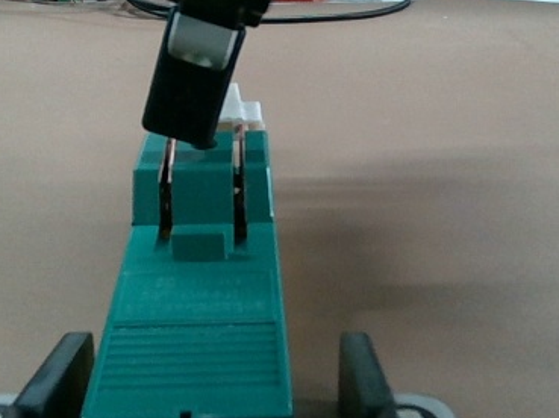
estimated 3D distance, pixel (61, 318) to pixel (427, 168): 176 mm
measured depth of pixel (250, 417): 120 mm
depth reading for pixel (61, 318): 188 mm
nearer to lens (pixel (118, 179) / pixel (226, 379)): pixel (226, 379)
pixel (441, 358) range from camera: 177 mm
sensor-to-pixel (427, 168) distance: 280 mm
